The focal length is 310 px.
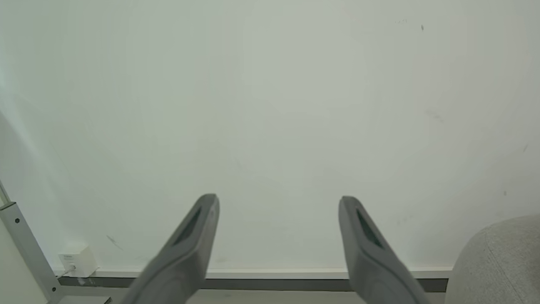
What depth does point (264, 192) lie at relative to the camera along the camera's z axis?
0.727m

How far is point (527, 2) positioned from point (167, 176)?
80.1cm

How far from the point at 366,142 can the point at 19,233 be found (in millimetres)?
878

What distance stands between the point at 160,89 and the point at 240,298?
0.575 meters

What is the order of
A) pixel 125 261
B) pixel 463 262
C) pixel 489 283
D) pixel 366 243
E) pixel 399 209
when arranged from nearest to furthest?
pixel 366 243 < pixel 489 283 < pixel 463 262 < pixel 399 209 < pixel 125 261

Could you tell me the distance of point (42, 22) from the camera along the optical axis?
28.95 inches

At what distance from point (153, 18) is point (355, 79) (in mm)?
431

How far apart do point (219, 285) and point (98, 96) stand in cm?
59.0

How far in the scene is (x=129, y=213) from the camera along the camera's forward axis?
85.5 cm

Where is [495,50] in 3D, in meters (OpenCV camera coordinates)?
(0.388, -0.175, 0.522)

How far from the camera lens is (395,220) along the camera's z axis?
664mm

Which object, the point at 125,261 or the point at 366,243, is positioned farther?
the point at 125,261

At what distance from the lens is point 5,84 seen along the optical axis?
0.824 m

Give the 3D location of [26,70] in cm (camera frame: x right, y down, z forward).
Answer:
(-60.8, -20.3, 79.2)

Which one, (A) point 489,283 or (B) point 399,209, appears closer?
(A) point 489,283

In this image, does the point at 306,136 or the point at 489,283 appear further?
the point at 306,136

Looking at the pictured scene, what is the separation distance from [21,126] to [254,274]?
2.474ft

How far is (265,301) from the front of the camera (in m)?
0.779

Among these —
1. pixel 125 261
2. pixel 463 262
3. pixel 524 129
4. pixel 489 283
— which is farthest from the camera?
pixel 125 261

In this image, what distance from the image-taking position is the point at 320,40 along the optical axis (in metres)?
0.596

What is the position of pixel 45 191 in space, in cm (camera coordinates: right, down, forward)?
(-66.8, 11.7, 91.3)

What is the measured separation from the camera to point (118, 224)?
87.9cm

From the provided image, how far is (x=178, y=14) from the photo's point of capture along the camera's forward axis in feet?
2.134
